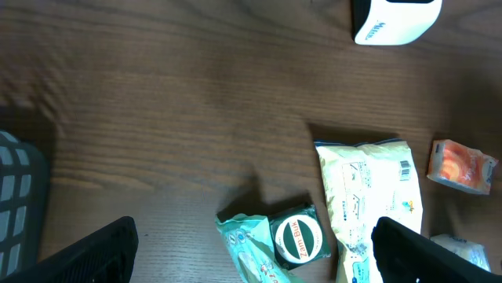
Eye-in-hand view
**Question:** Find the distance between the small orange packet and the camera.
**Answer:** 31.3 cm

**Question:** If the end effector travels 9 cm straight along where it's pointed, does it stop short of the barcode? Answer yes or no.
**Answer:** yes

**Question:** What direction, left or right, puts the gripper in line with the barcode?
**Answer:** right

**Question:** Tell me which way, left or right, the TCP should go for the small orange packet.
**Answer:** right

